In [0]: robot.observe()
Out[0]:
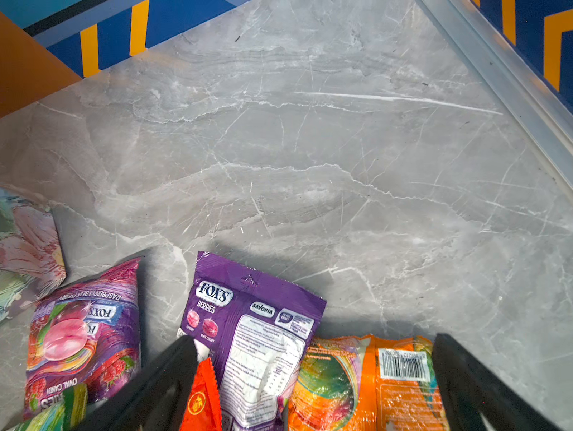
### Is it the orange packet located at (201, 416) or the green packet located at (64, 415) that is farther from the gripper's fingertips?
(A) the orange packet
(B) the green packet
B

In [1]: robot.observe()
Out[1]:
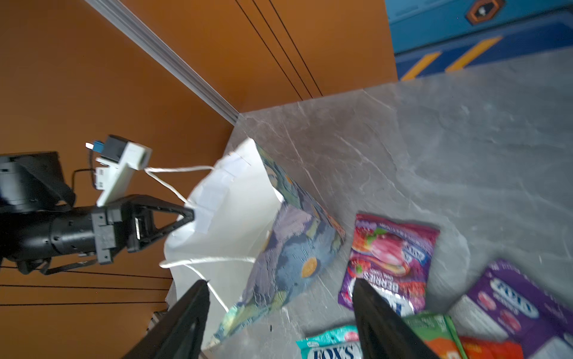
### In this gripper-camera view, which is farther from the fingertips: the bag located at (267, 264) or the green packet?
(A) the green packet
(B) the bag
A

